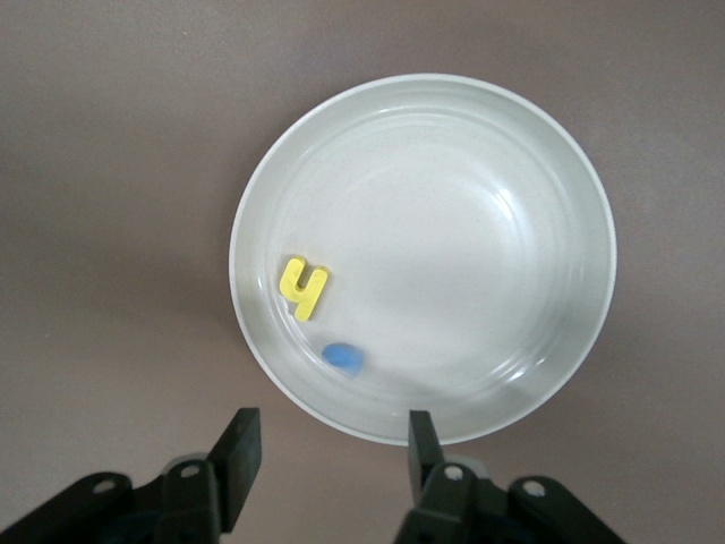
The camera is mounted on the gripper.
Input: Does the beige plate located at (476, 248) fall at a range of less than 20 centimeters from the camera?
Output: no
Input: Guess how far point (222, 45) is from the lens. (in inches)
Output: Maybe 8.8 inches.
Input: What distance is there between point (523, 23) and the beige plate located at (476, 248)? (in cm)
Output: About 11.5 centimeters, straight-line.
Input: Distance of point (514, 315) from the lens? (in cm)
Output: It's roughly 24.9 centimeters from the lens.
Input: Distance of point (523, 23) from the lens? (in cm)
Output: About 21.6 centimeters from the camera.
